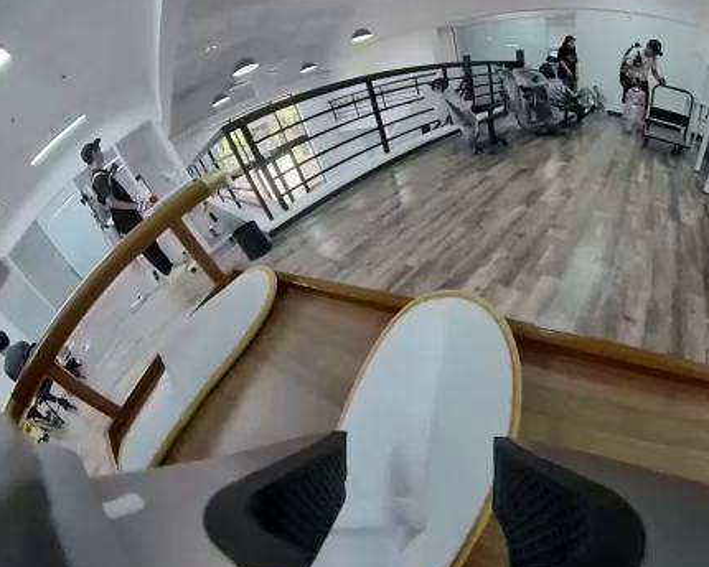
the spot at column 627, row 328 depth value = 58.2 centimetres
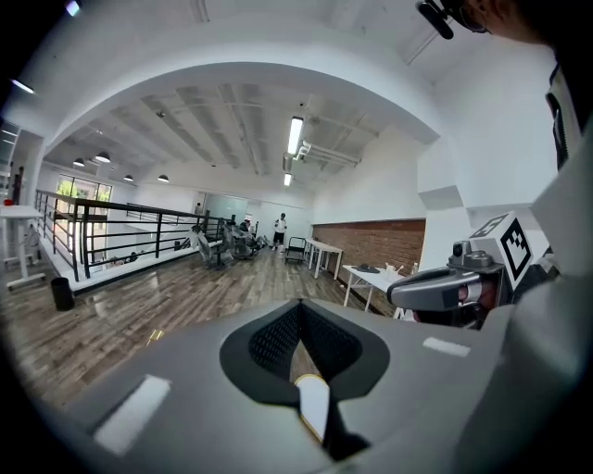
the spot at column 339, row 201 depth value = 356.7 centimetres
